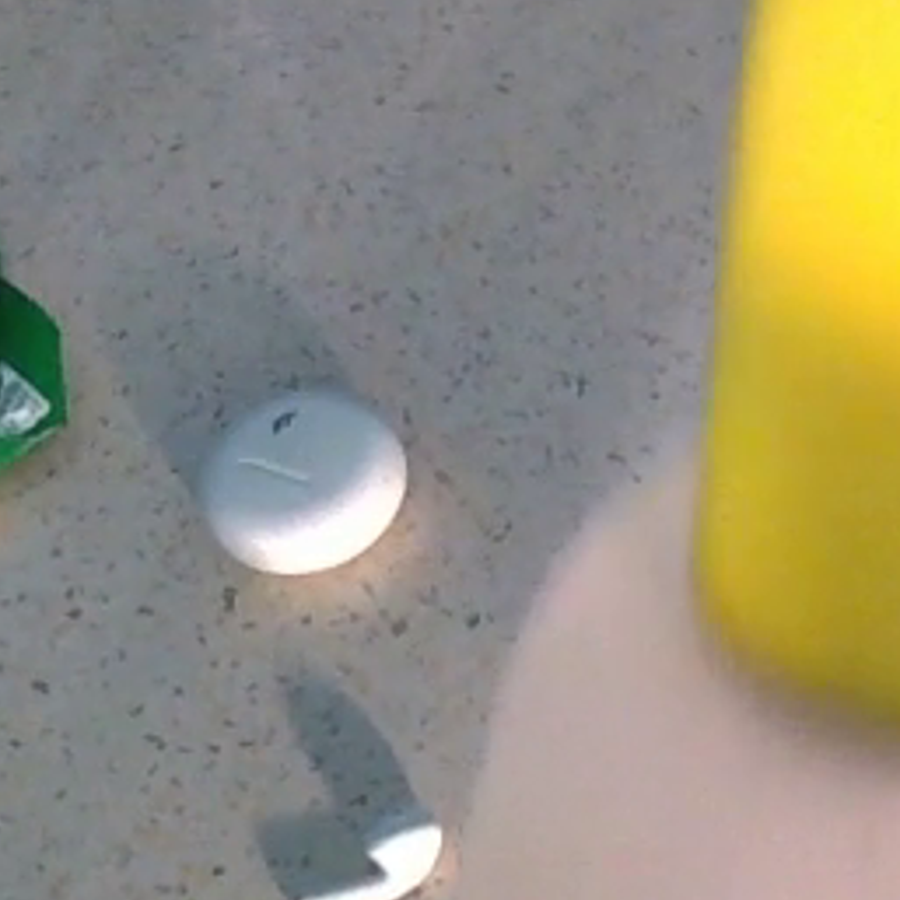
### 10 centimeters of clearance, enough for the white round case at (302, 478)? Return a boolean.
true

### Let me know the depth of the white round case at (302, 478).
Its depth is about 12.6 inches.

